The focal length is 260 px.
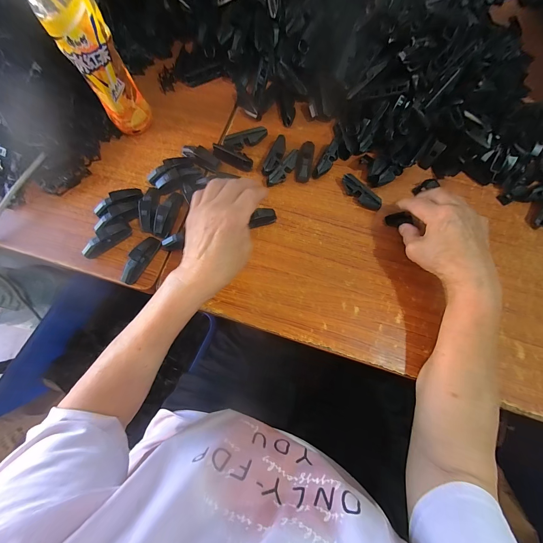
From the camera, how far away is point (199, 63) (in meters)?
0.487

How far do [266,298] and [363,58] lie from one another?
417 millimetres

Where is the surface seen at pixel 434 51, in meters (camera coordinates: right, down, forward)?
(0.240, -0.323, 0.379)

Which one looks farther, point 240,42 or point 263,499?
point 240,42

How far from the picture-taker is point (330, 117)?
0.440m

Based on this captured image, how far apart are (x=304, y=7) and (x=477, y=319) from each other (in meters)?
0.542

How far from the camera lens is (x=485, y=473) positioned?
264 millimetres

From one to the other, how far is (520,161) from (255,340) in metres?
0.502

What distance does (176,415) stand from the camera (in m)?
0.387

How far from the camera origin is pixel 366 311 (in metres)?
0.350

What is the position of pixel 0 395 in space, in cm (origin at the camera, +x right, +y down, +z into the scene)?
(-63.9, 29.2, 60.9)

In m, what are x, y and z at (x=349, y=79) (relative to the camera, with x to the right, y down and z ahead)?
(0.128, -0.316, 0.425)

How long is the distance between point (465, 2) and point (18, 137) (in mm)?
710

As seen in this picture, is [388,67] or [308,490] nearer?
[308,490]

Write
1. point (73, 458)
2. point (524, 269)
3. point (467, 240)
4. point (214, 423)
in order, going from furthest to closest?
point (524, 269), point (214, 423), point (467, 240), point (73, 458)

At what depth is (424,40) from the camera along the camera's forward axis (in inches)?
15.00

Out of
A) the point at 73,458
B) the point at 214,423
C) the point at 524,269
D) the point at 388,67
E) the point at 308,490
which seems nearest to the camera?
the point at 73,458

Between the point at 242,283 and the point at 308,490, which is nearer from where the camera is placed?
the point at 308,490

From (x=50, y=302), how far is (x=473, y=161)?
99.7cm

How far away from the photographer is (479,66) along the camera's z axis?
1.265ft

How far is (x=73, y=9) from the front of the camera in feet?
0.973

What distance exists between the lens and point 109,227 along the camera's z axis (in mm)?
375

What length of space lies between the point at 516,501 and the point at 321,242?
0.816m
